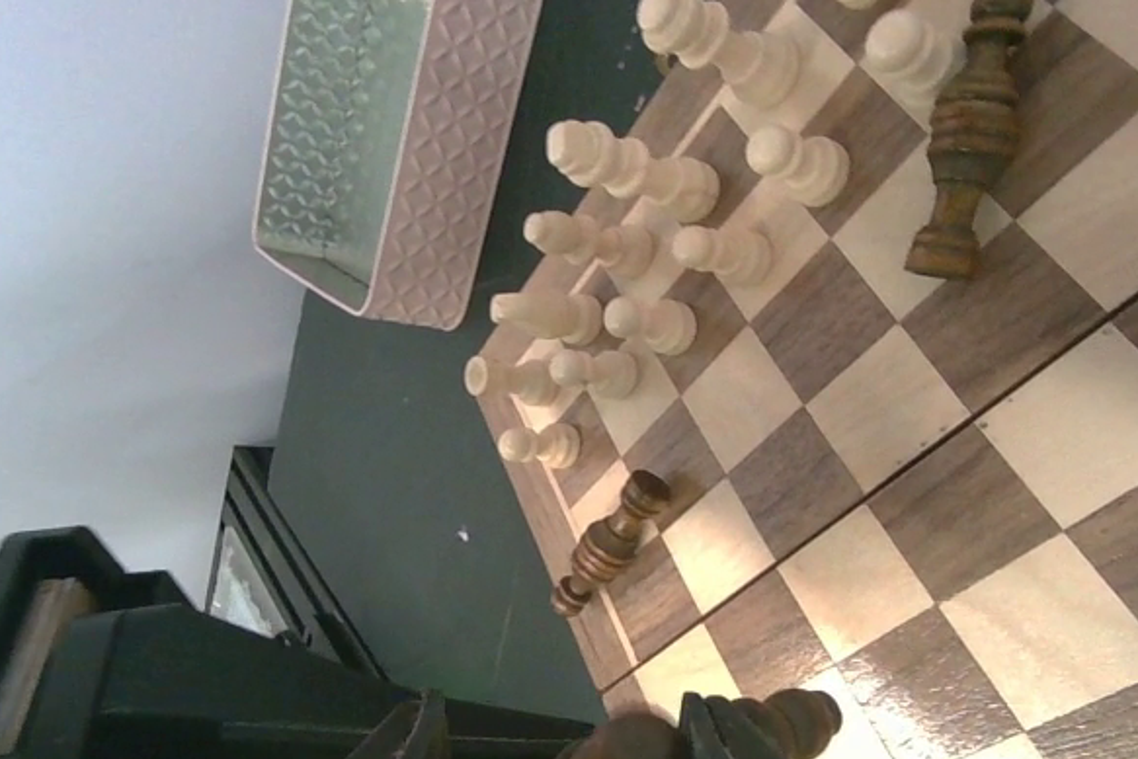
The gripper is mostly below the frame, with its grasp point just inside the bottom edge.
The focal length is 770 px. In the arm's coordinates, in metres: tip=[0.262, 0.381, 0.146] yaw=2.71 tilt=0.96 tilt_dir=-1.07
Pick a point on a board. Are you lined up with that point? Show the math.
Board: at (914, 527)
Where the gripper would land, going straight down: (950, 637)
Error right in the picture: about -0.007 m
Error up in the picture: about 0.024 m
Picture right, in the arm's axes = (cos(yaw), sin(yaw)) = (cos(2.71), sin(2.71)) = (-0.908, 0.418)
Picture up, in the arm's axes = (-sin(yaw), cos(yaw)) = (-0.418, -0.908)
Move = error right * picture right + error up * picture up = -0.007 * (-0.908, 0.418) + 0.024 * (-0.418, -0.908) = (-0.004, -0.025) m
New position = tip + move = (0.262, 0.381) + (-0.004, -0.025) = (0.258, 0.356) m
Distance to move = sqrt((-0.004)^2 + (-0.025)^2) = 0.025 m
Lined up (within 0.02 m)? 0.025 >= 0.02, so no
